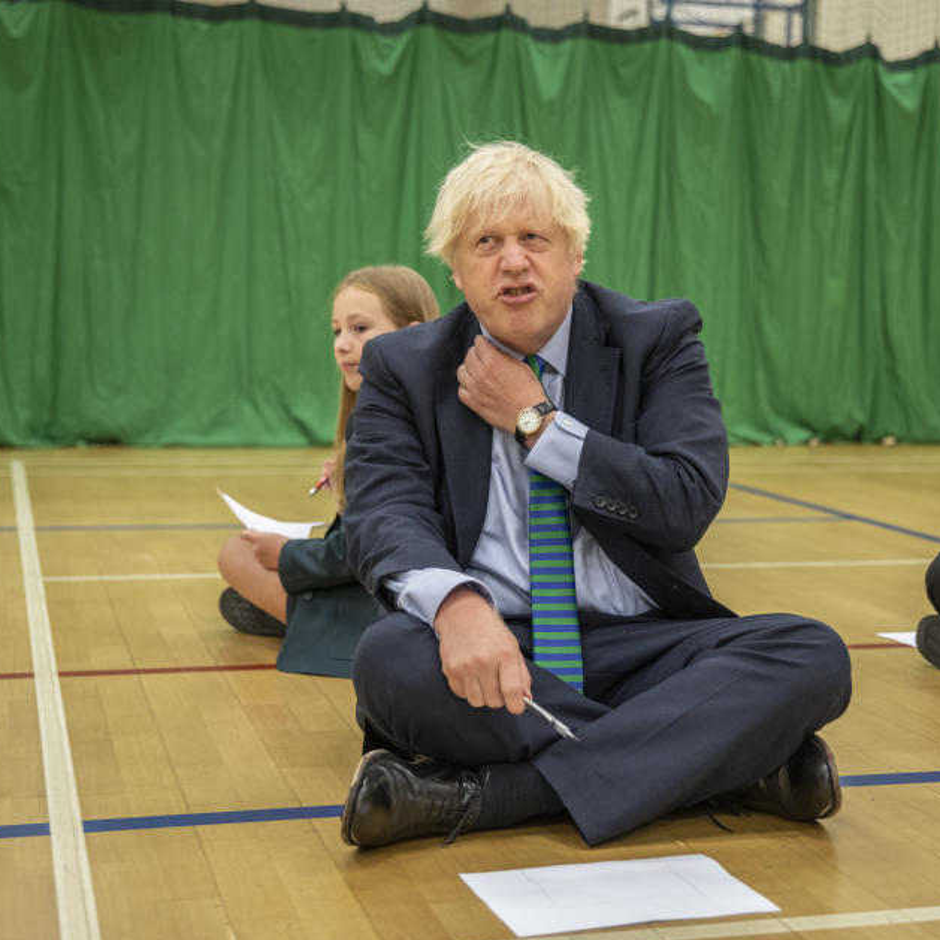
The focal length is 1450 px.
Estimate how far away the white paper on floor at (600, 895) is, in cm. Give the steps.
Opposite edges: (460, 875), (779, 909)
True size ~ 37.8 cm
Size in the image = sqrt((779 - 460)**2 + (909 - 875)**2) = 321 px
Distance = focal length * true size / size in the image = 1450 * 37.8 / 321 = 170.7 cm
